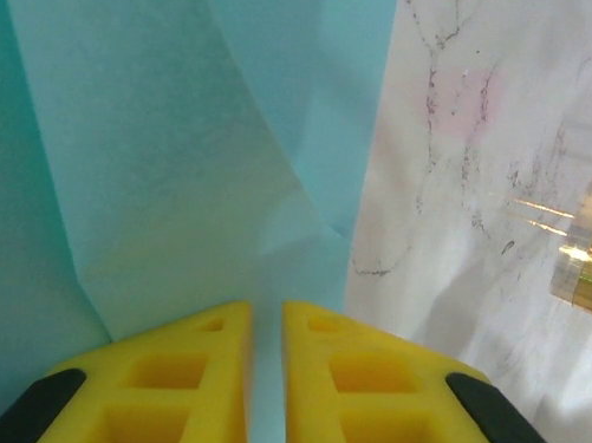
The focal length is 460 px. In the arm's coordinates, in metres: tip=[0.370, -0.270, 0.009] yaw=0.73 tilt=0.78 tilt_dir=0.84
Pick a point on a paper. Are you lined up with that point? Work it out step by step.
Paper: at (180, 111)
Spot straight below the gripper: (258, 318)
Offset right in the picture ≈ -0.015 m
Offset up in the picture ≈ 0.048 m
Picture right, in the arm's axes = (cos(yaw), sin(yaw)) = (cos(0.73), sin(0.73)) = (0.745, 0.667)
Picture up, in the arm's axes = (-sin(yaw), cos(yaw)) = (-0.667, 0.745)
Move = offset right × picture right + offset up × picture up = -0.015 × (0.745, 0.667) + 0.048 × (-0.667, 0.745) = (-0.043, 0.026) m
Target = tip + move = (0.370, -0.270) + (-0.043, 0.026) = (0.327, -0.244) m
Distance to move = √((-0.043)² + 0.026²) = 0.050 m
Lined up (within 0.02 m)? 0.050 ≥ 0.02, so no
